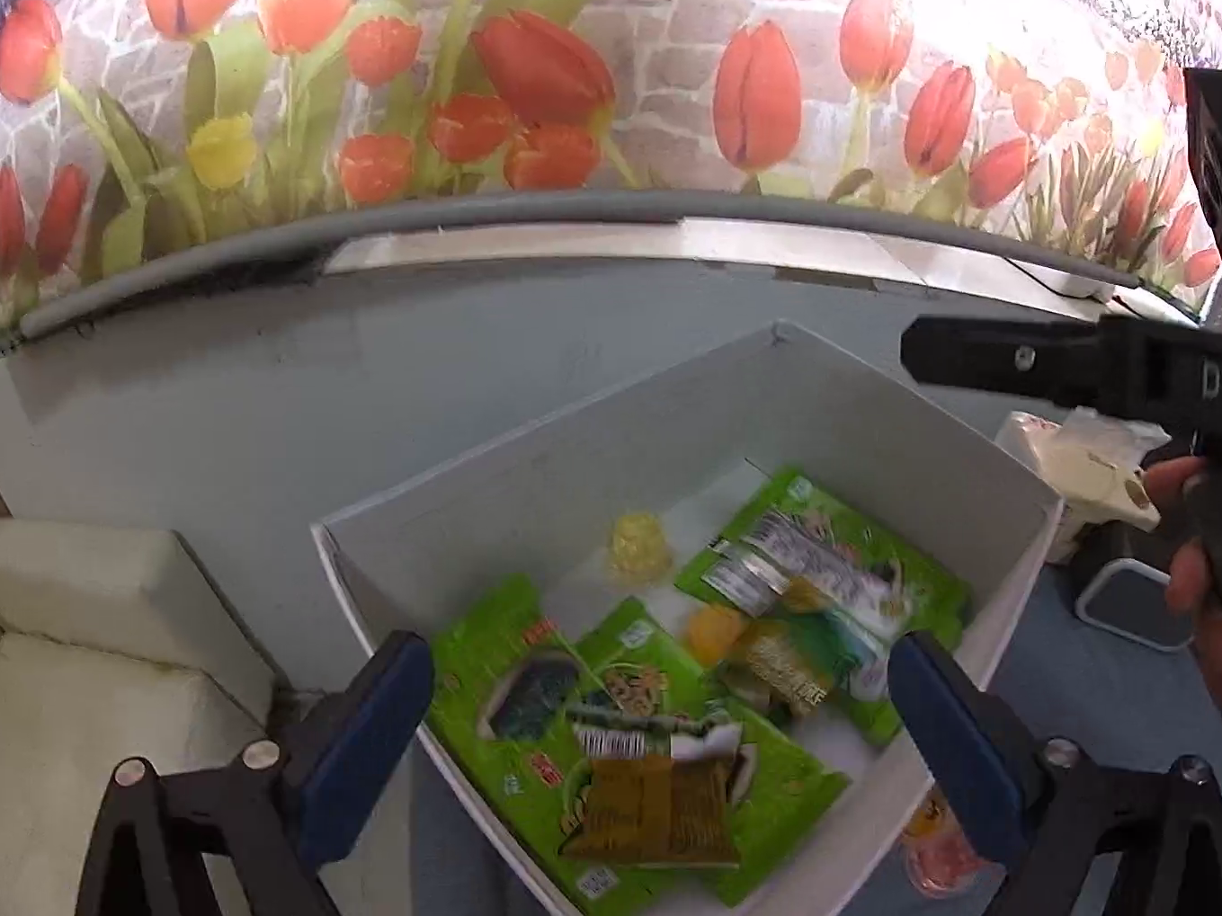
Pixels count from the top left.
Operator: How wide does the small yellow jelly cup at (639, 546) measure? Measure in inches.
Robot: about 1.4 in
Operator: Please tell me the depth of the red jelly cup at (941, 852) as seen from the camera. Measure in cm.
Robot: about 19.1 cm
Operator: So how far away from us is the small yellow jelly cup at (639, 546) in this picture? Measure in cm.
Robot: about 31.2 cm
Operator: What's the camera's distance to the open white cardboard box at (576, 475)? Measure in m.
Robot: about 0.266 m
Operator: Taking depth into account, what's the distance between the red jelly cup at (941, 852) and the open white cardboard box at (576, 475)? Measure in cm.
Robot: about 26.0 cm
